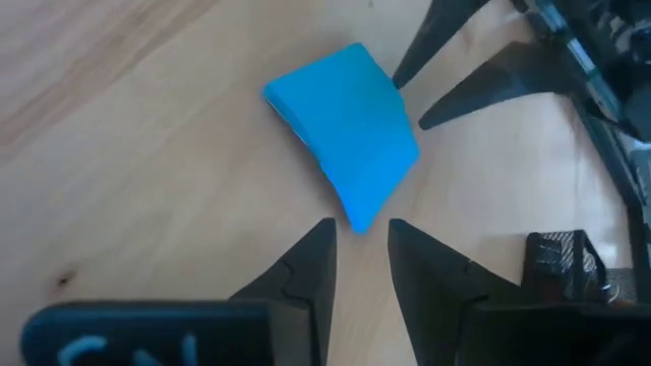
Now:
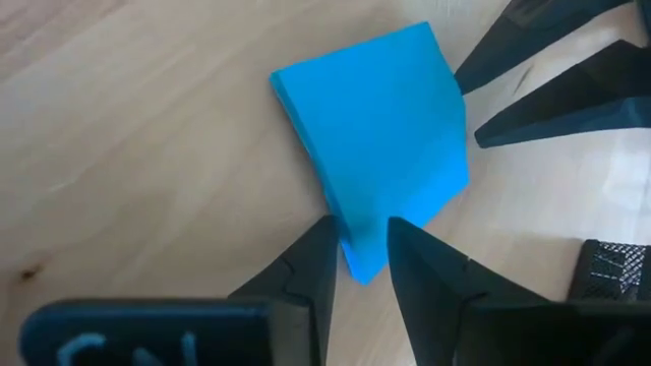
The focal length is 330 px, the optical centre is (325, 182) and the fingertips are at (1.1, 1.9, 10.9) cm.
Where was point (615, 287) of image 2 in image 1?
[557, 270]
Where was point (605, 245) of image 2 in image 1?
[544, 235]
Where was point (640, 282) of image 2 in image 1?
[574, 262]
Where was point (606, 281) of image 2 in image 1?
[549, 266]
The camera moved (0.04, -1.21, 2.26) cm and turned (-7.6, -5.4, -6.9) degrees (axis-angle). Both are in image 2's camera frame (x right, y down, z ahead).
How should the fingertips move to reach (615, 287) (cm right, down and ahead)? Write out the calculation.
In image 1: (557, 270)
Lens distortion: small
With the camera's turn undone = (557, 270) rotated by (7.6, 5.4, 6.9) degrees = (587, 259)
Disparity in x = 587 - 615 = -28 px
Pixels from centre = 587 - 325 = 262 px
Depth = (focal length × move right - pixels from centre × move ahead) / disparity = (330 × 0.04 - 262 × 2.26) / (-28) = (13.2 - 592.12) / (-28) = -578.92 / (-28) = 20.7 cm
Right of the camera ≈ 18.5 cm
Down from the camera ≈ 6.7 cm
From the fingertips = (right, down, depth) - fingertips = (18.5, 6.7, 20.7) - (1.1, 1.9, 10.9) = (17.4, 4.8, 9.8) cm
Between the fingers? no
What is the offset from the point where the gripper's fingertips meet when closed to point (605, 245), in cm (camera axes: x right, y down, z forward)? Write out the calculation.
In image 1: (544, 235)
Lens distortion: small
With the camera's turn undone = (544, 235) rotated by (7.6, 5.4, 6.9) degrees = (581, 222)
Disparity in x = 581 - 605 = -24 px
Pixels from centre = 581 - 325 = 256 px
Depth = (focal length × move right - pixels from centre × move ahead) / disparity = (330 × 0.04 - 256 × 2.26) / (-24) = (13.2 - 578.56) / (-24) = -565.36 / (-24) = 23.6 cm
Right of the camera ≈ 20.4 cm
Down from the camera ≈ 4.6 cm
From the fingertips = (right, down, depth) - fingertips = (20.4, 4.6, 23.6) - (1.1, 1.9, 10.9) = (19.3, 2.7, 12.7) cm
Between the fingers? no
